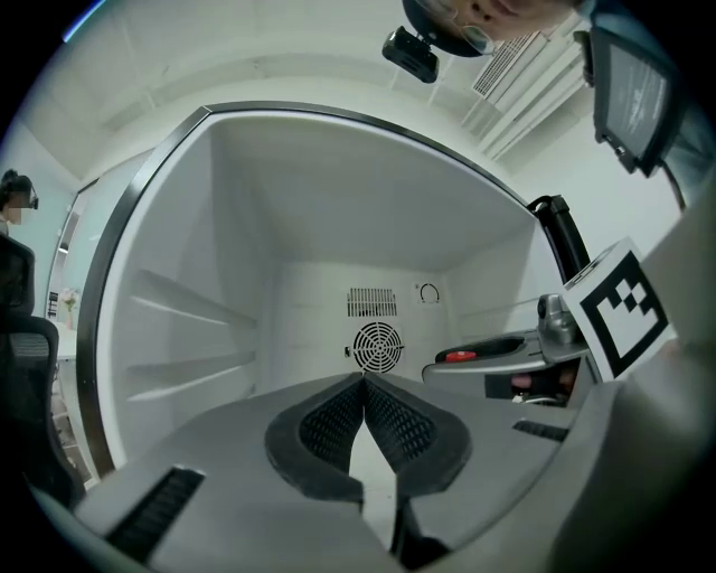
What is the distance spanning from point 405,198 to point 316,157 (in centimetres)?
9.0

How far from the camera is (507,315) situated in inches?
8.33

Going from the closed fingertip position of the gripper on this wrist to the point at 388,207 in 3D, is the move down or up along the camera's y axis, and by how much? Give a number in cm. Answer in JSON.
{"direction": "up", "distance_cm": 13.5}

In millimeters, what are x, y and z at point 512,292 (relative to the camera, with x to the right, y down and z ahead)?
(231, 8, 205)

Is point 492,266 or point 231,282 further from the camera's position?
point 492,266

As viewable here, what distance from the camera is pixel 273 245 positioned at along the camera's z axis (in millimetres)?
209

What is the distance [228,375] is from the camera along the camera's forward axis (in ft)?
0.37

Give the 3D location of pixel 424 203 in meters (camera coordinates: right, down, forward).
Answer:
(0.065, -0.086, 0.156)

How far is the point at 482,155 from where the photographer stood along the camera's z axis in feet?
4.15

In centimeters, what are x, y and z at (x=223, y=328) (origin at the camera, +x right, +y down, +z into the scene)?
(-10.9, 3.3, 11.1)

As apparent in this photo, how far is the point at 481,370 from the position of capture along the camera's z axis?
102 mm

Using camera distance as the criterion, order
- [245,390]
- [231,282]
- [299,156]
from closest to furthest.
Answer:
[299,156], [231,282], [245,390]

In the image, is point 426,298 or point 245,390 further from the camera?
point 426,298

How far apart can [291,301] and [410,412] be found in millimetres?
217

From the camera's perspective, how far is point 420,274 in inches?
12.76

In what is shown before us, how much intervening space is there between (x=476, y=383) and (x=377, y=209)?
180 millimetres

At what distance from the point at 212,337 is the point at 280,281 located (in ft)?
0.51

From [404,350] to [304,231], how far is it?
0.774 feet

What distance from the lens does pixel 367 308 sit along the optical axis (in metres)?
0.27

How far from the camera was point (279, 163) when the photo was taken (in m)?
0.10

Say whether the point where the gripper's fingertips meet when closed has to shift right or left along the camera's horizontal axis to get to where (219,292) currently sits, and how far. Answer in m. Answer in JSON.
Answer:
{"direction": "left", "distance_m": 0.113}

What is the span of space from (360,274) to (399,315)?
0.319 feet

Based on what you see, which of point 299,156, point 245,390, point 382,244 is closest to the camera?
point 299,156

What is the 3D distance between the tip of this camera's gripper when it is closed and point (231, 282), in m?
0.13

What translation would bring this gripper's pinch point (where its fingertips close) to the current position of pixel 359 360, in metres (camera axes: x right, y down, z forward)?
(-0.009, 0.057, 0.131)

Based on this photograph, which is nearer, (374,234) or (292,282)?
(374,234)

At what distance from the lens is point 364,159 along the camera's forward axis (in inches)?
4.33
